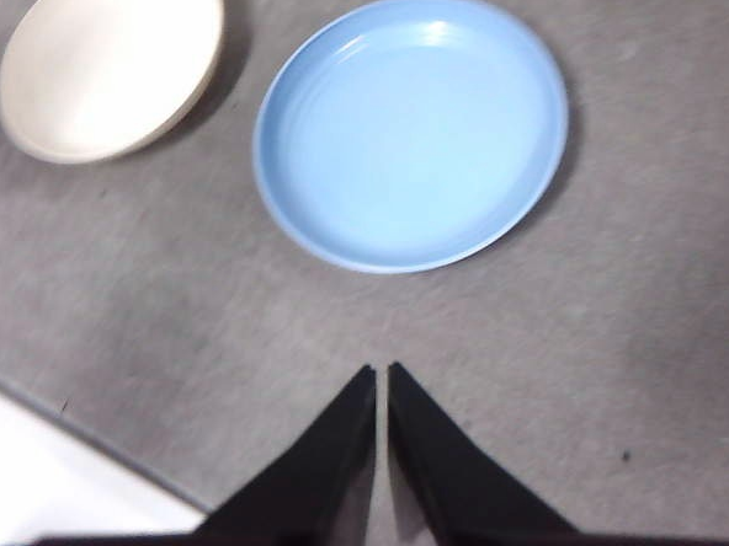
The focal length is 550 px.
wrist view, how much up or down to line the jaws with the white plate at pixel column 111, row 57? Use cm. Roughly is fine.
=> Target offset 5 centimeters up.
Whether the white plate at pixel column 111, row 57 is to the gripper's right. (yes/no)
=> no
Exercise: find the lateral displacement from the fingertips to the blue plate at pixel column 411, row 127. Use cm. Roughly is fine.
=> Probably 2 centimeters to the right.
